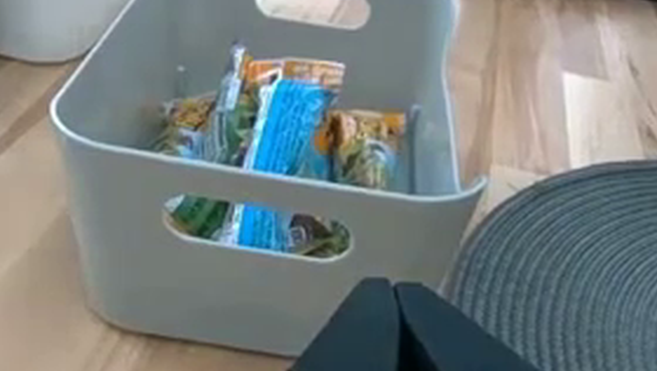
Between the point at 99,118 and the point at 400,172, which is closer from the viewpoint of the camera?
the point at 99,118

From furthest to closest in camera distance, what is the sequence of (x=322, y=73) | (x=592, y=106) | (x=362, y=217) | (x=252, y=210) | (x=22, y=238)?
(x=592, y=106)
(x=322, y=73)
(x=22, y=238)
(x=252, y=210)
(x=362, y=217)

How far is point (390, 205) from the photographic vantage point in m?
0.23

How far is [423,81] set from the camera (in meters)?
0.39

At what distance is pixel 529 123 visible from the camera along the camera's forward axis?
0.46 m

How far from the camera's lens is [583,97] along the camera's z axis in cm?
50.4

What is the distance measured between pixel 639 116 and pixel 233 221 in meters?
0.33

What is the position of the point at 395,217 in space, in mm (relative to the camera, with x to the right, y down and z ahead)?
(21, 10, 236)

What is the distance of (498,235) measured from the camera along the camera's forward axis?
351 mm

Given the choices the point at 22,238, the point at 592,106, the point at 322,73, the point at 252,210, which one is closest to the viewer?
the point at 252,210

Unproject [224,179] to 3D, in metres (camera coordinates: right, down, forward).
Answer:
(-0.032, -0.002, 0.234)

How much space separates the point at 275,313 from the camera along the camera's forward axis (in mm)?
272

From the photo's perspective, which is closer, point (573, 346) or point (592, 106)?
point (573, 346)

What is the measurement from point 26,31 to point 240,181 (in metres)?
0.25

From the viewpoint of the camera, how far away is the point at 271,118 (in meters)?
0.32

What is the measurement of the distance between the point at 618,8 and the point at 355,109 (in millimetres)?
359

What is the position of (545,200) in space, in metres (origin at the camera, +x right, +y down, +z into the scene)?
(0.109, 0.008, 0.382)

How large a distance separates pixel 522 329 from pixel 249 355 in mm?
108

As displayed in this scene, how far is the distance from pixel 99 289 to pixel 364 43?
0.20 metres

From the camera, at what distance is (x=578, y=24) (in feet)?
2.02

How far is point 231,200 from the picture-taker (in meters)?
0.24

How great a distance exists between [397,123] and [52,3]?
0.20m

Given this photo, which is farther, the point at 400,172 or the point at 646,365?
the point at 400,172
